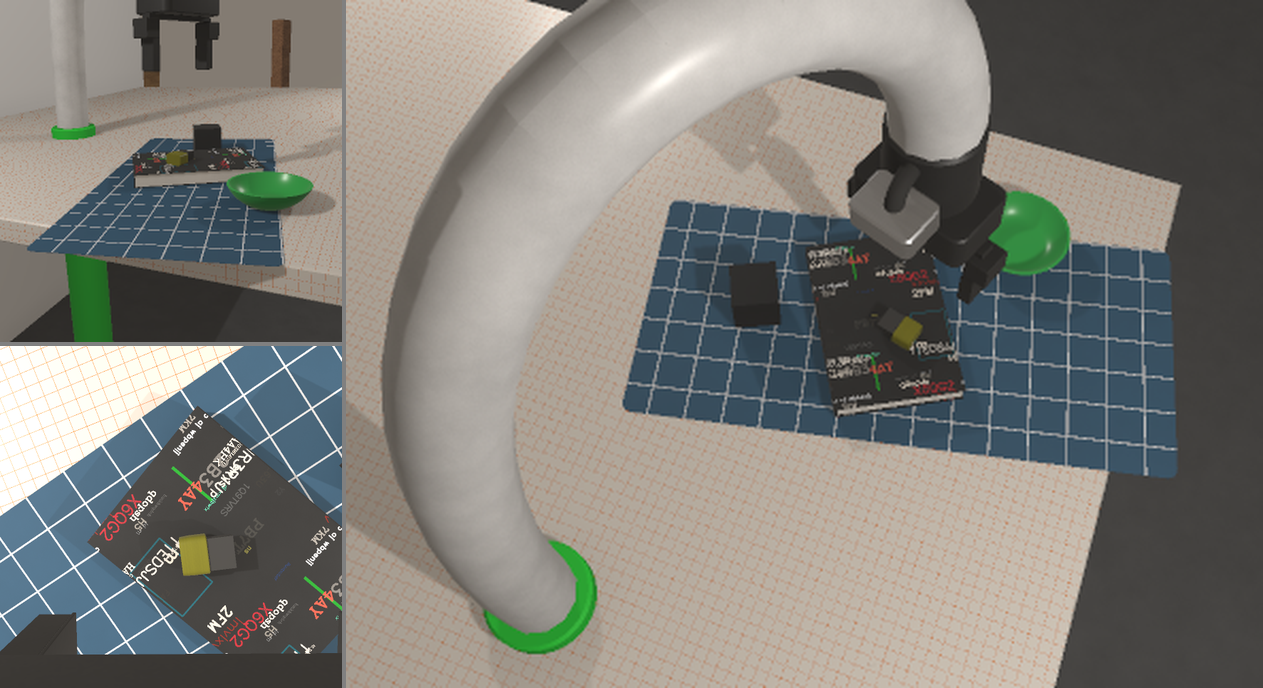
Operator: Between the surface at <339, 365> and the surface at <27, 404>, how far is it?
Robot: Roughly 22.2 centimeters.
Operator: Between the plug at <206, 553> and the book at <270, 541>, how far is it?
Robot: Roughly 4.7 centimeters.
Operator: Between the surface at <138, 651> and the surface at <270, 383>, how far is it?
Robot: Roughly 21.8 centimeters.
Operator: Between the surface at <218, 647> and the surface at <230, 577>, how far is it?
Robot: Roughly 5.1 centimeters.
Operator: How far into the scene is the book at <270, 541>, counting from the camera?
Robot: Roughly 24.1 centimeters.
